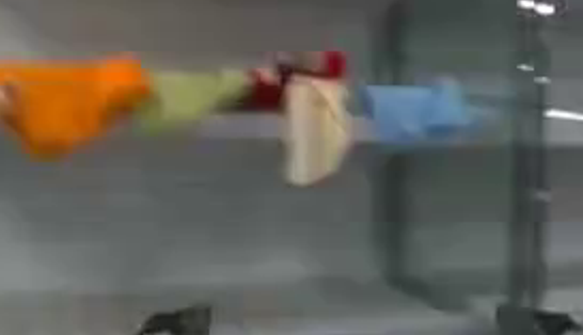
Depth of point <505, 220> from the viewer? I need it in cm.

126.1

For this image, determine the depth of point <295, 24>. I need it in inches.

60.6

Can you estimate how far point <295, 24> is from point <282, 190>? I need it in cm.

36.5

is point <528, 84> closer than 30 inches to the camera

No

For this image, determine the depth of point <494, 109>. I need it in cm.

126.2

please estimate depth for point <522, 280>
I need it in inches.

47.6

